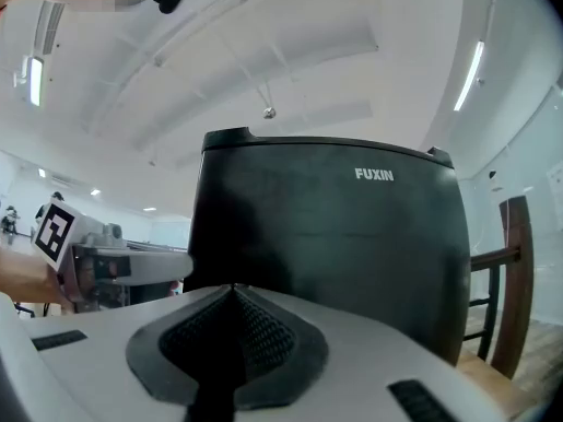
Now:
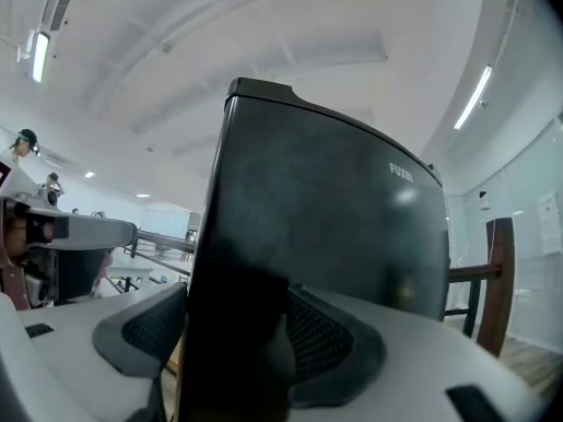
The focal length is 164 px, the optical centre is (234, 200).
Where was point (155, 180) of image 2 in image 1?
[161, 193]
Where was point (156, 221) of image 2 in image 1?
[165, 233]
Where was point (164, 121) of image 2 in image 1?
[164, 134]
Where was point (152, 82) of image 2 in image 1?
[148, 97]
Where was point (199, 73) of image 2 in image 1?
[193, 84]
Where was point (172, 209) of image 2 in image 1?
[179, 220]
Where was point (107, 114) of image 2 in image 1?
[107, 132]
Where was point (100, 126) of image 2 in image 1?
[101, 144]
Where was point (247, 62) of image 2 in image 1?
[239, 68]
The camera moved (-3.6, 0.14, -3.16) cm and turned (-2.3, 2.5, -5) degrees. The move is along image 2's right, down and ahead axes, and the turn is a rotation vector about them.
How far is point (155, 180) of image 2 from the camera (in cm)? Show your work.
Same point in image 1: (161, 193)
Lens distortion: small
Without the rotation = (161, 193) rotated by (2.3, -2.5, 5) degrees = (153, 179)
Shift in x = 153 − 155 = -2 px, too small to triangulate
Depth by eye ≈ 603.1 cm
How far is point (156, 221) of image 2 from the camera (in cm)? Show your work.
Same point in image 1: (165, 233)
Lens distortion: small
Without the rotation = (165, 233) rotated by (2.3, -2.5, 5) degrees = (155, 220)
Shift in x = 155 − 156 = -1 px, too small to triangulate
Depth by eye ≈ 704.7 cm
